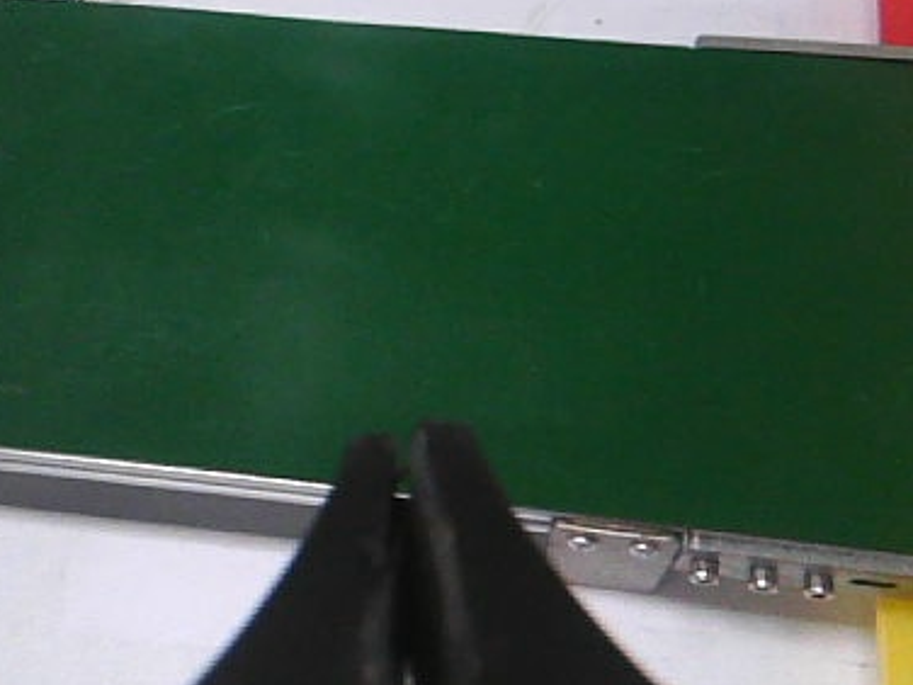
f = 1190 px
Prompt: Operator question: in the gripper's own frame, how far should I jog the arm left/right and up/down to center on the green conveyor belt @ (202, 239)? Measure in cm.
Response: Left 6.3 centimetres / down 6.3 centimetres.

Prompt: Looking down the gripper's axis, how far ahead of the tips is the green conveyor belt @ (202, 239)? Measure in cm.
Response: 22.5 centimetres.

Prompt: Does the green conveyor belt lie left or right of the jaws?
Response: Left.

